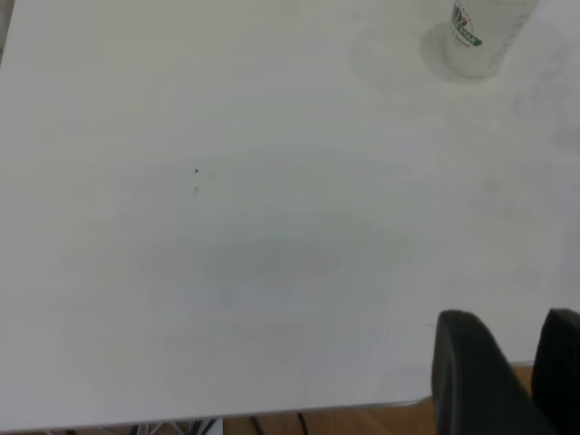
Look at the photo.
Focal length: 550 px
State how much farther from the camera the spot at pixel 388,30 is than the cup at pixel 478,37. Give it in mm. 99 millimeters.
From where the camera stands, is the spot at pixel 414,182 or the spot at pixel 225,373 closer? The spot at pixel 225,373.
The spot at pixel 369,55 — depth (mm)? 609 millimeters.
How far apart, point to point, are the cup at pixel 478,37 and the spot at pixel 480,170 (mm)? 125 millimeters.
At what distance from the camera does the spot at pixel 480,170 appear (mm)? 544 millimeters.
